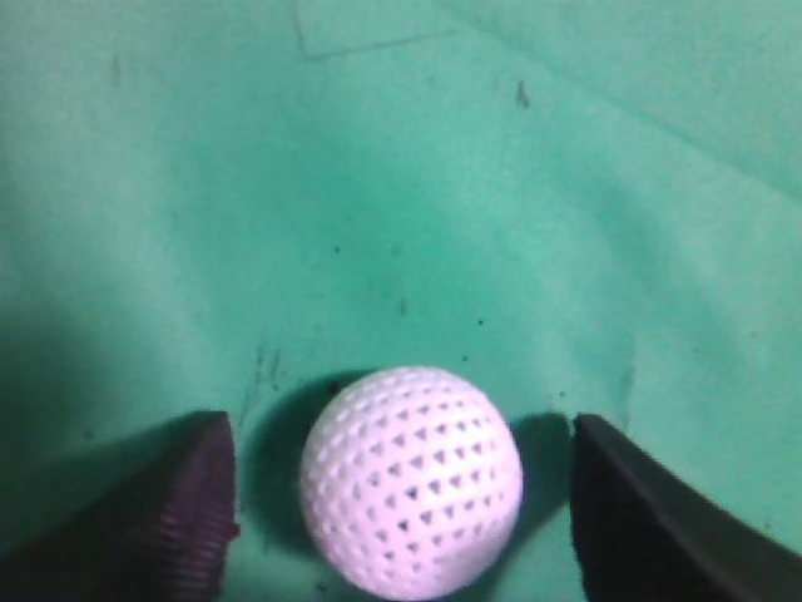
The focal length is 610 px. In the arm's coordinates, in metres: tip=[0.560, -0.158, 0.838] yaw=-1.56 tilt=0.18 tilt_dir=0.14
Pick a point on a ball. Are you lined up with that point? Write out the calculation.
Ball: pixel (410, 479)
Going straight down, the gripper lands at: (397, 407)
Offset right in the picture ~ 0.002 m
Offset up in the picture ~ -0.003 m
Picture right, in the arm's axes = (cos(yaw), sin(yaw)) = (cos(-1.56), sin(-1.56)) = (0.011, -1.000)
Picture up, in the arm's axes = (-sin(yaw), cos(yaw)) = (1.000, 0.011)
Move = offset right * picture right + offset up * picture up = 0.002 * (0.011, -1.000) + (-0.003) * (1.000, 0.011) = (-0.003, -0.002) m
New position = tip + move = (0.560, -0.158) + (-0.003, -0.002) = (0.557, -0.160) m
Distance to move = sqrt((-0.003)**2 + (-0.002)**2) = 0.004 m
Lined up (within 0.02 m)? 0.004 < 0.02, so yes
